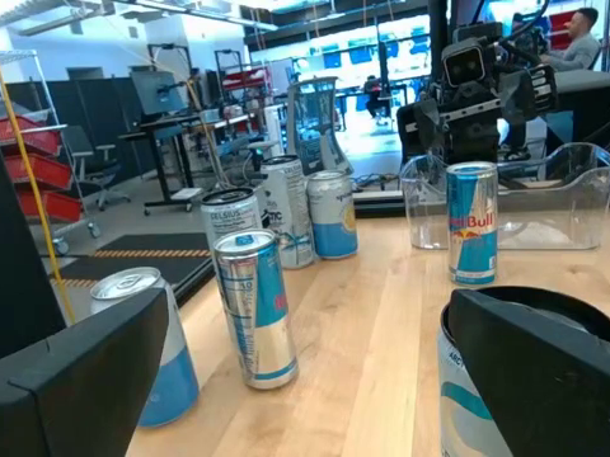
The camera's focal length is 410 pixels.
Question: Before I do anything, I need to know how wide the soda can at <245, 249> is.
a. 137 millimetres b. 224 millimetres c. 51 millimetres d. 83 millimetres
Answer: c. 51 millimetres

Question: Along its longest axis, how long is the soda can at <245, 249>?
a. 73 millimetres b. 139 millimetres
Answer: b. 139 millimetres

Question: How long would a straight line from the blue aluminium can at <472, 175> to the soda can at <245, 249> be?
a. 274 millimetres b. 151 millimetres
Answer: a. 274 millimetres

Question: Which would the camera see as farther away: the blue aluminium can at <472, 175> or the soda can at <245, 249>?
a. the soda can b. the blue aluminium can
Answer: b. the blue aluminium can

